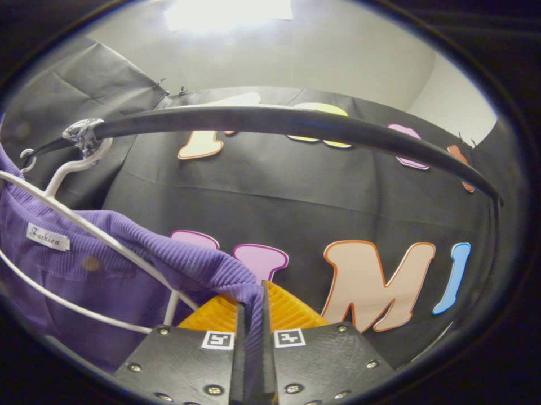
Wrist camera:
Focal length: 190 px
**what is distance of the spot at pixel (x=220, y=191) to the camera**
The depth is 44.8 centimeters.

**Now determine: the spot at pixel (x=385, y=281) or the spot at pixel (x=173, y=148), which is farther from the camera?**
Looks like the spot at pixel (x=173, y=148).

**I'd like to know the distance between the spot at pixel (x=331, y=279) and the spot at pixel (x=162, y=157).**
Roughly 64.5 centimeters.

**What's the range from the camera to the spot at pixel (x=162, y=157)?**
It's about 51.7 centimeters away.

**Estimate depth: the spot at pixel (x=331, y=279).**
Approximately 34.2 centimeters.

**how much further is the spot at pixel (x=352, y=102) than the spot at pixel (x=133, y=153) from the cam**
The gap is 8.5 centimeters.

